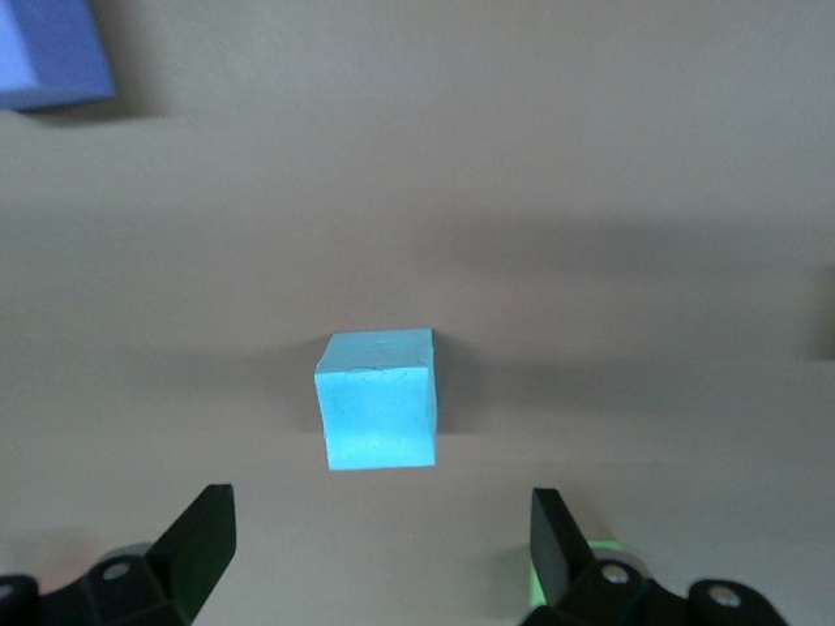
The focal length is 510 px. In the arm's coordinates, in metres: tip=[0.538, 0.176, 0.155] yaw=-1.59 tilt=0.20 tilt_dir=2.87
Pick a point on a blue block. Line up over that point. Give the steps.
Blue block: pixel (375, 377)
Spot straight below the gripper: (408, 365)
Offset right in the picture ≈ -0.018 m
Offset up in the picture ≈ -0.005 m
Picture right, in the arm's axes = (cos(yaw), sin(yaw)) = (cos(-1.59), sin(-1.59)) = (-0.019, -1.000)
Picture up, in the arm's axes = (-sin(yaw), cos(yaw)) = (1.000, -0.019)
Move = offset right × picture right + offset up × picture up = -0.018 × (-0.019, -1.000) + (-0.005) × (1.000, -0.019) = (-0.005, 0.018) m
Target = tip + move = (0.538, 0.176) + (-0.005, 0.018) = (0.533, 0.194) m
Length of the move = √((-0.005)² + 0.018²) = 0.019 m
Already lined up (within 0.02 m)? 0.019 < 0.02, so yes
